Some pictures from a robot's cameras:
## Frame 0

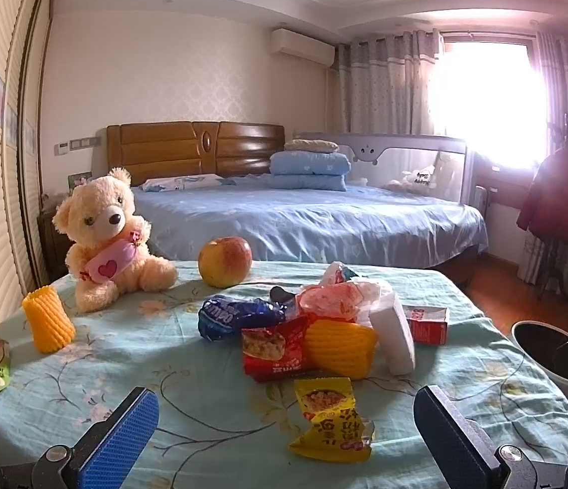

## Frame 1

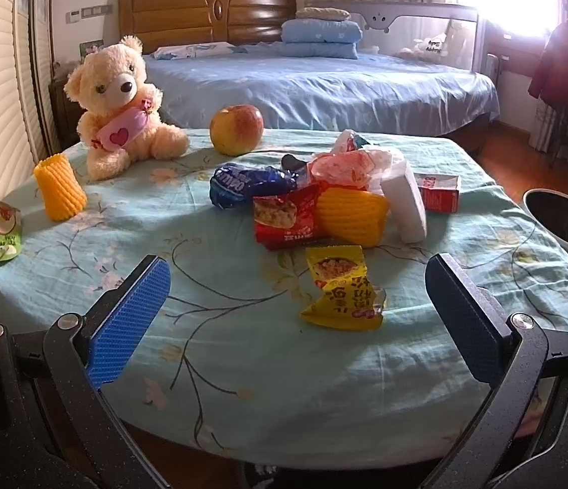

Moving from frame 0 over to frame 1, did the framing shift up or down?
down
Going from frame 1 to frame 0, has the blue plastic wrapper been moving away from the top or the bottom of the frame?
the top
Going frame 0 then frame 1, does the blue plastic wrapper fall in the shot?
no
